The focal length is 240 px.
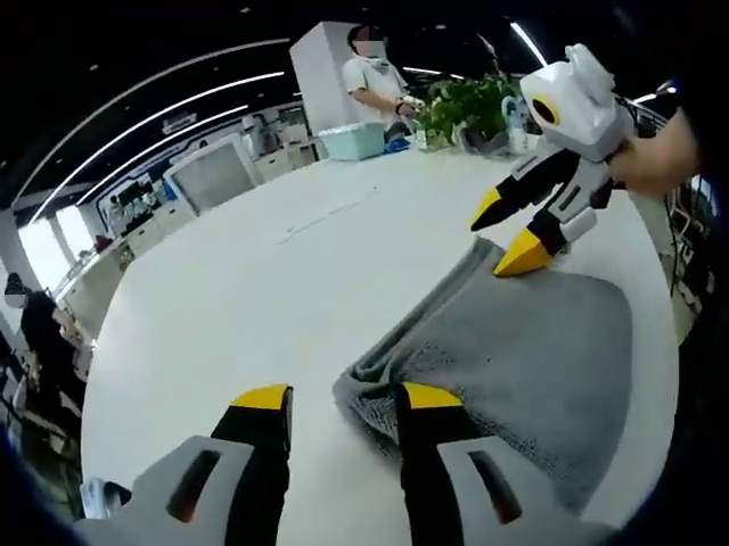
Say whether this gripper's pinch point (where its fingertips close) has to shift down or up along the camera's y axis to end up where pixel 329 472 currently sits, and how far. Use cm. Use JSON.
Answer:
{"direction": "down", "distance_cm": 6.6}

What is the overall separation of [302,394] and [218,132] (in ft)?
24.120

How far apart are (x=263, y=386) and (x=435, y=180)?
48.2 cm

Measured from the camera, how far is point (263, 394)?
0.304 feet

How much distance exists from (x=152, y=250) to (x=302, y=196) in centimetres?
59.6

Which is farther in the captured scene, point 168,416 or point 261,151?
point 261,151

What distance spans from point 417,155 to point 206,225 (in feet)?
2.289

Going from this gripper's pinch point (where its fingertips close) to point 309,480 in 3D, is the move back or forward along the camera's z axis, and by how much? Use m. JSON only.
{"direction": "back", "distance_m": 0.020}

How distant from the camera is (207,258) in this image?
40.2 centimetres

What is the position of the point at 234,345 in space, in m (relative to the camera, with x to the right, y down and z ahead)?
(-0.117, 0.068, 0.210)

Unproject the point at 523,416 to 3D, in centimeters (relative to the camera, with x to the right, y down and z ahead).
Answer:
(9.6, 8.0, 9.3)

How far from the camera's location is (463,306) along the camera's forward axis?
0.528ft

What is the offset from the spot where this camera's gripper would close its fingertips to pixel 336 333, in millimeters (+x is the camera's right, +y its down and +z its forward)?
(-11, -3, 73)

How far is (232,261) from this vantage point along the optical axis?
14.28 inches

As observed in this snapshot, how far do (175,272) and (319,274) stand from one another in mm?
350

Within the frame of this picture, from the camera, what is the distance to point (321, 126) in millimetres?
3207

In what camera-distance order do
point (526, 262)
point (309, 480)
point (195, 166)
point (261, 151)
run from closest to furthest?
point (309, 480)
point (526, 262)
point (195, 166)
point (261, 151)

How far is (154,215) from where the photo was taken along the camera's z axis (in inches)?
68.61

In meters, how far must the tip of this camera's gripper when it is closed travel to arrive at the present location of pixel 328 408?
0.045

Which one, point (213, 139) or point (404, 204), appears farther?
point (213, 139)

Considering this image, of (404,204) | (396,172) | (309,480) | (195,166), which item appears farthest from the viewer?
(195,166)

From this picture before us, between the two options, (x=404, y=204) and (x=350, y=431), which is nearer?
(x=350, y=431)

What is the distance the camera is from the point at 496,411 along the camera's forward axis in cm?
9.4

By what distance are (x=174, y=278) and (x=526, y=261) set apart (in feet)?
1.754

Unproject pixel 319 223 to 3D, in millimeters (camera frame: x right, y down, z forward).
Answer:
(-56, -88, 394)

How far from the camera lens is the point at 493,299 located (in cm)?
16.0

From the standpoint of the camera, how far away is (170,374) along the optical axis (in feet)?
0.616
